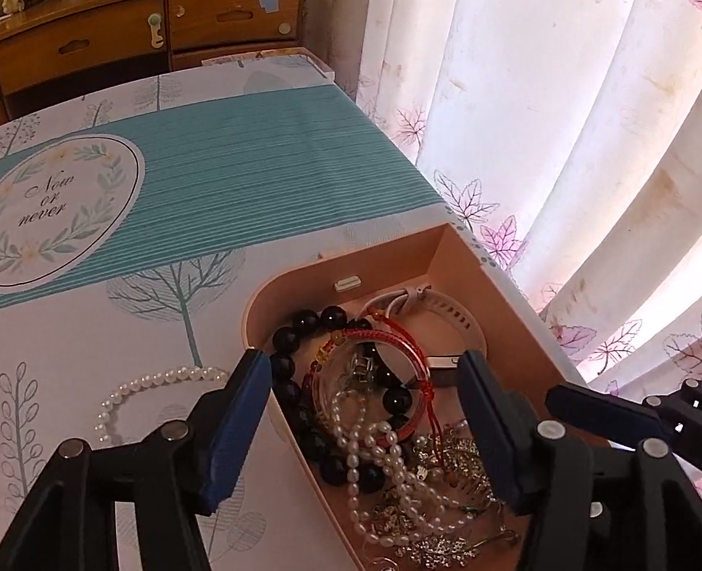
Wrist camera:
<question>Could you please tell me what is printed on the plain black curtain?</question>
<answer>The curtain is actually white rather than plain black, and it is printed with pink and purple leaves.</answer>
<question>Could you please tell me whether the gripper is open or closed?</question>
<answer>The gripper is open.</answer>
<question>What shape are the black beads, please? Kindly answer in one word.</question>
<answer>Round</answer>
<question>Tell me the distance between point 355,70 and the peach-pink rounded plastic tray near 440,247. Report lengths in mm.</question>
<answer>656 millimetres</answer>
